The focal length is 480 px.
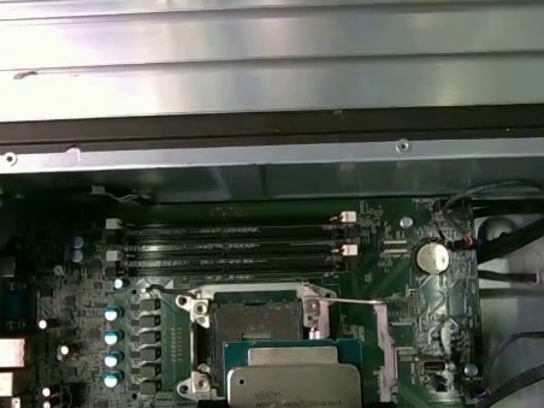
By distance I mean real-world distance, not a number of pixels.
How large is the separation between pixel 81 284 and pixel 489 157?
0.838ft

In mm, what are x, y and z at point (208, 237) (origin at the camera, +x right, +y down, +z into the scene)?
(-41, 22, 310)

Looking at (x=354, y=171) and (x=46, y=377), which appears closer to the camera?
(x=354, y=171)

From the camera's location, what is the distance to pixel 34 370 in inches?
11.62

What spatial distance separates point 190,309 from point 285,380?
6.49 inches

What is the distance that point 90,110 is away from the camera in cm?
34.3

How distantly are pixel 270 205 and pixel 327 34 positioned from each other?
13.5 centimetres

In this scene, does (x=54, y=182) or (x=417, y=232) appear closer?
(x=54, y=182)

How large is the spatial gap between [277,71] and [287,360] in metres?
0.242

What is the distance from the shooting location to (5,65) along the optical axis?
1.146 feet

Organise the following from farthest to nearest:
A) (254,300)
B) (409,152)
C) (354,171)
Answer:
(254,300), (354,171), (409,152)

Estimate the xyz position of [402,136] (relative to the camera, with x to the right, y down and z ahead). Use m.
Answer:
(0.045, -0.023, 0.166)

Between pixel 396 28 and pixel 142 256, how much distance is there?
24.1 centimetres

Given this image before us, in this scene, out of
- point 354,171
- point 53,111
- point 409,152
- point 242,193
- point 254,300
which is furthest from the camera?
point 53,111

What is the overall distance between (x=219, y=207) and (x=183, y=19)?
0.147 m

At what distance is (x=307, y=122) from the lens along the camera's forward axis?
16.6cm

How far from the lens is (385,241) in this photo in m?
0.309

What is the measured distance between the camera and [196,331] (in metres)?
0.299

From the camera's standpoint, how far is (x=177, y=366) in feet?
0.984

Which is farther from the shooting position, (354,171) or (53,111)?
(53,111)

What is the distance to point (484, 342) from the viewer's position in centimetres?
31.3

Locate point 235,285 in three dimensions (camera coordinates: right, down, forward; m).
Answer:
(-0.024, 0.053, 0.306)

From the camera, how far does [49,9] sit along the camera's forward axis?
1.165ft
